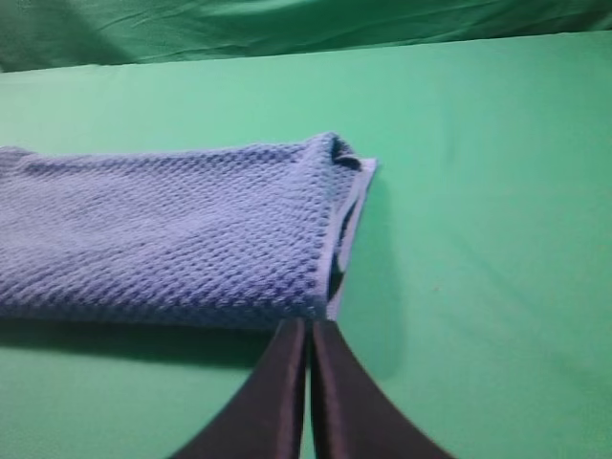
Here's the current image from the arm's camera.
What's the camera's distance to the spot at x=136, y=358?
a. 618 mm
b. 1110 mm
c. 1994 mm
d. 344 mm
d
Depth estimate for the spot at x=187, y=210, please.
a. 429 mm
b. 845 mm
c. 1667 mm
a
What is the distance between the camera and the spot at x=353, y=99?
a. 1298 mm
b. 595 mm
b
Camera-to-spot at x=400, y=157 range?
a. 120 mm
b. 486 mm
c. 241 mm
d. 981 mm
b
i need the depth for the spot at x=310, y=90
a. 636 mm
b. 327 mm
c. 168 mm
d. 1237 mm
a
